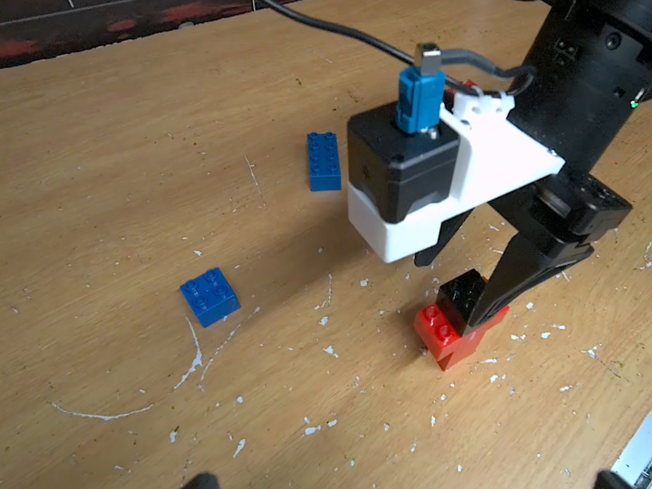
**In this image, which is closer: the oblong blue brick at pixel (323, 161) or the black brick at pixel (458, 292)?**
the black brick

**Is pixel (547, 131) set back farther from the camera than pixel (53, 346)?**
nope

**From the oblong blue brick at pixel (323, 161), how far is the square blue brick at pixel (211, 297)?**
17.1 cm

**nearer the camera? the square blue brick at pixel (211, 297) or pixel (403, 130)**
pixel (403, 130)

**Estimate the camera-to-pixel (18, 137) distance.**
45.6 cm

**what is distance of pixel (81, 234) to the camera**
38.1 cm

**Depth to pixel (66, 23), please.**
53.5 cm

